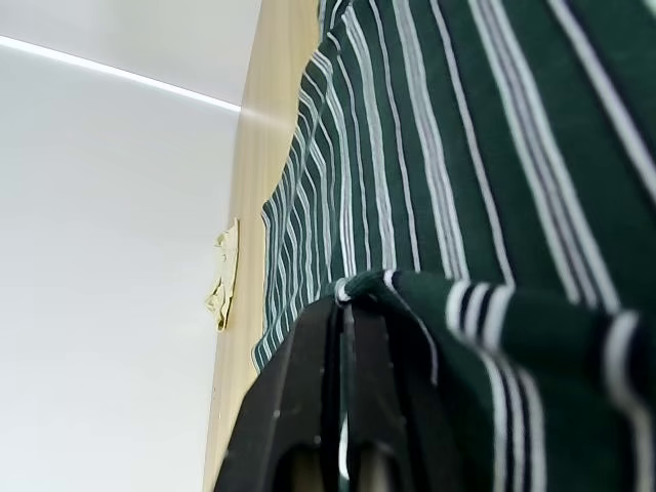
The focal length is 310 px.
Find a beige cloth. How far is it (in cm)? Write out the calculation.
Pixel: (223, 287)
Endpoints: (215, 320), (230, 228)
Size in the image = sqrt((230 - 215)^2 + (320 - 228)^2) = 93 px
Real size ≈ 20.6 cm
Depth = focal length * real size / size in the image = 310 * 20.6 / 93 = 68.7 cm
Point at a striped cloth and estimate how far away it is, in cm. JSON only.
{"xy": [467, 185], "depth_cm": 9.1}
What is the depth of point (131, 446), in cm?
55.8
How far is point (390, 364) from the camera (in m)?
0.065
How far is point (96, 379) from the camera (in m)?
0.565
